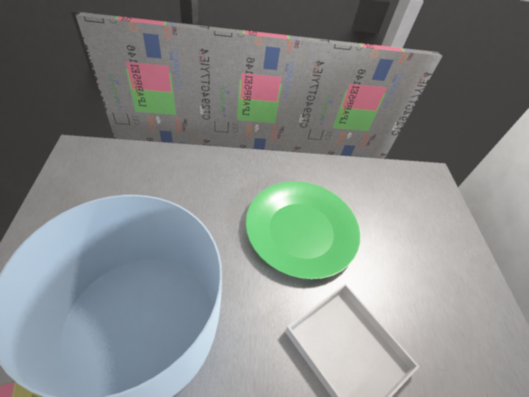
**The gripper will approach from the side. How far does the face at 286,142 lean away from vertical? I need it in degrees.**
About 0°.

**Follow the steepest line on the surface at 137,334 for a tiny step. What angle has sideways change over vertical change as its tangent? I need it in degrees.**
About 90°.

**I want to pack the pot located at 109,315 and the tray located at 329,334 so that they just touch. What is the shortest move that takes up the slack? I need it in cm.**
About 11.2cm.

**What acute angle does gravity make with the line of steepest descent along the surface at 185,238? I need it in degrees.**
About 2°.

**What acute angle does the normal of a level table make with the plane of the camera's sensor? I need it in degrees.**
About 51°.

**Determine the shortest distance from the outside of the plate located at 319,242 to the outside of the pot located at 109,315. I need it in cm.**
About 10.5cm.

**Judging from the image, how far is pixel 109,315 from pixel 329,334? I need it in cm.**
About 35.5cm.

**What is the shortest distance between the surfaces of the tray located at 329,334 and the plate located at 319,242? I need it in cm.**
About 2.3cm.

